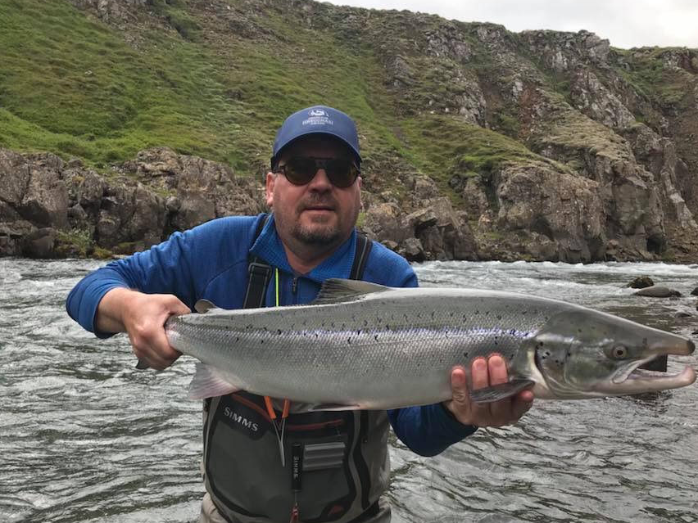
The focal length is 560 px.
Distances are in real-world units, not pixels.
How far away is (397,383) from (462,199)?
75217 mm

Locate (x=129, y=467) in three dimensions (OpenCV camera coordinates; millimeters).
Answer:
(-2326, 2190, 5929)

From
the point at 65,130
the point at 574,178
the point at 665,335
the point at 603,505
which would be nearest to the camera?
the point at 665,335

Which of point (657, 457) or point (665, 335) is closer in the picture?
point (665, 335)

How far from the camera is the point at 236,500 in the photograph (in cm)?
279

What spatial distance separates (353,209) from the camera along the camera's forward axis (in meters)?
3.23

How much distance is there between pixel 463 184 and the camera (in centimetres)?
7833

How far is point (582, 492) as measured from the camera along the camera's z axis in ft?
19.4

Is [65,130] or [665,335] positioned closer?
[665,335]

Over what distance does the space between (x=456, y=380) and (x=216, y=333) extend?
1.23 metres

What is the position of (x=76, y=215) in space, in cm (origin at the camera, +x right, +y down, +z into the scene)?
(-1648, -278, 3362)

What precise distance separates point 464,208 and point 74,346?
218ft

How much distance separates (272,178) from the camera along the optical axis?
3.37 meters

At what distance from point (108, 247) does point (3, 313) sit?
20.8 m

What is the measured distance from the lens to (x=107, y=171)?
143ft

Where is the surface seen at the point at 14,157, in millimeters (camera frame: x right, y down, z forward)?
(-19480, -6059, 32246)

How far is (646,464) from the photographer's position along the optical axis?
6.60 metres

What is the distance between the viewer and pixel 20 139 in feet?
144

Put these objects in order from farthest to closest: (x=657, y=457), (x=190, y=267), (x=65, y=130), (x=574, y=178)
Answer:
1. (x=574, y=178)
2. (x=65, y=130)
3. (x=657, y=457)
4. (x=190, y=267)

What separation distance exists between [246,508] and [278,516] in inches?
6.9

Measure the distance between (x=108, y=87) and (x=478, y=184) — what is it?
4903 centimetres

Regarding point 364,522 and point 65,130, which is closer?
point 364,522

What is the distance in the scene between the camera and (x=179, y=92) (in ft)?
258
